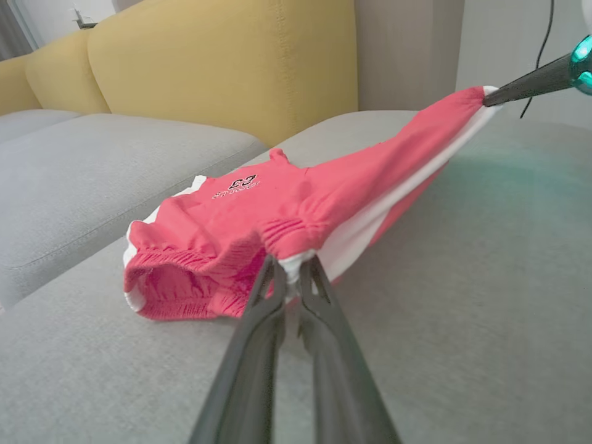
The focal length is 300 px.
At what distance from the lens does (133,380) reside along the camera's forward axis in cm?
17.9

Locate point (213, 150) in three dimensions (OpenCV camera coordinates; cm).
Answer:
(-17.0, -14.7, 62.6)

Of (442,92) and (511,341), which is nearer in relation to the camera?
(511,341)

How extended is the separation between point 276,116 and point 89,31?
1113 millimetres

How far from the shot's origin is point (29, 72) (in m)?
1.83

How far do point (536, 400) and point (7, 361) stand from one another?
0.35 metres

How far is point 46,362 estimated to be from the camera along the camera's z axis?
0.20 metres

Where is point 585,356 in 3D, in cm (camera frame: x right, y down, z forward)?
(16.6, 7.7, 16.3)

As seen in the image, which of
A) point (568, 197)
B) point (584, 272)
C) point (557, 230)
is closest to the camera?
point (584, 272)

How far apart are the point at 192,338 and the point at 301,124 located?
0.63 metres

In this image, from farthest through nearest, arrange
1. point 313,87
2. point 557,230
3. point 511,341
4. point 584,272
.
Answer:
1. point 313,87
2. point 557,230
3. point 584,272
4. point 511,341

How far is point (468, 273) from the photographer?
217mm

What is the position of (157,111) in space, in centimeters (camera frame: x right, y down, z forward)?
(-48.7, -39.0, 106.1)

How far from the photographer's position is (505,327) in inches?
7.12

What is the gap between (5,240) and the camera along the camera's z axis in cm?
45.7

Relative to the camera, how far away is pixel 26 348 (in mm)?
218

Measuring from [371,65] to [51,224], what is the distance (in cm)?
82.9

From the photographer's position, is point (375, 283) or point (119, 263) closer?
point (375, 283)

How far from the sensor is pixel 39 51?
169.5 cm

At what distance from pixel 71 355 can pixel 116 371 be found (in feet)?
0.15

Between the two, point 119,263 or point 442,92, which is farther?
point 442,92

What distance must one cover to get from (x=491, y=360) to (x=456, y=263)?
3.03 inches

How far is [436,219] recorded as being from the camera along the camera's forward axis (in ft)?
0.88
